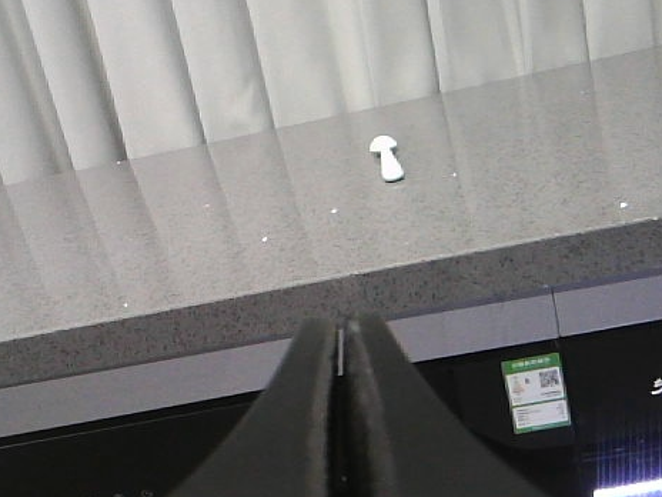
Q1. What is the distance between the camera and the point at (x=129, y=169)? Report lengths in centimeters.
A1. 111.1 cm

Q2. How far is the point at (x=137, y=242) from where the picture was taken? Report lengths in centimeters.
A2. 73.4 cm

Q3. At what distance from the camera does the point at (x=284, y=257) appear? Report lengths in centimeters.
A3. 59.8 cm

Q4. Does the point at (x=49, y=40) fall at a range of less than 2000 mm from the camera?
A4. Yes

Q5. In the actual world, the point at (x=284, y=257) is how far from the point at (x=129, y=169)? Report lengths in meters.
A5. 0.599 m

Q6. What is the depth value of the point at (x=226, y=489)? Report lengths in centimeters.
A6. 7.2 cm

